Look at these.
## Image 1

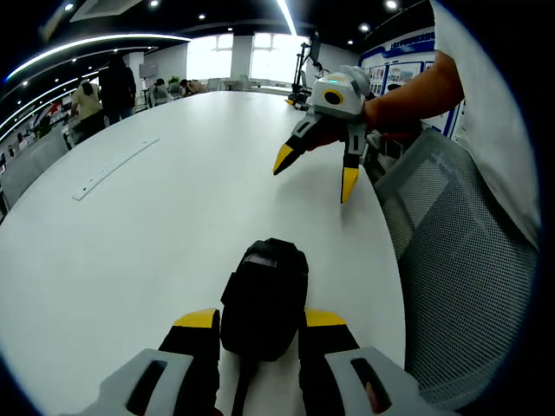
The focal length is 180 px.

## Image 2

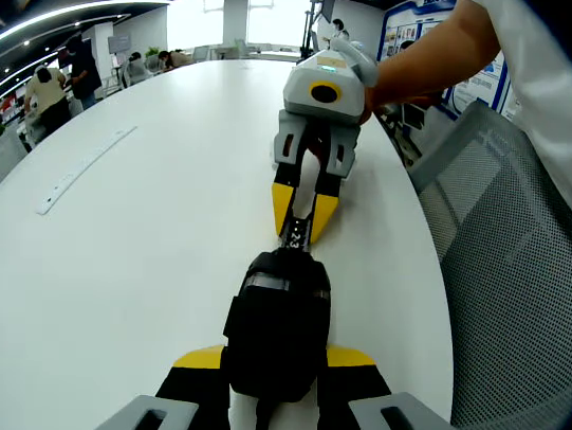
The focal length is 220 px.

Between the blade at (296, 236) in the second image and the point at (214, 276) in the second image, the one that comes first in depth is the point at (214, 276) in the second image.
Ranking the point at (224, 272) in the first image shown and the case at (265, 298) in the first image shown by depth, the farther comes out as the point at (224, 272) in the first image shown.
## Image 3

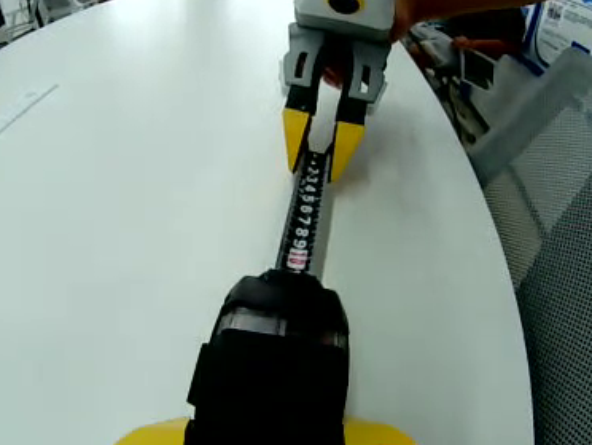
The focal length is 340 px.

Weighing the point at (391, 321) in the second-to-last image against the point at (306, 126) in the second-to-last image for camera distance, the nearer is the point at (391, 321) in the second-to-last image.
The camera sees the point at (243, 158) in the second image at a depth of 12.7 in.
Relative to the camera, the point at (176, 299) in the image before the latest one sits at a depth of 6.5 in.
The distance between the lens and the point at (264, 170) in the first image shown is 13.3 in.
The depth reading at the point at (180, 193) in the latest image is 9.9 in.
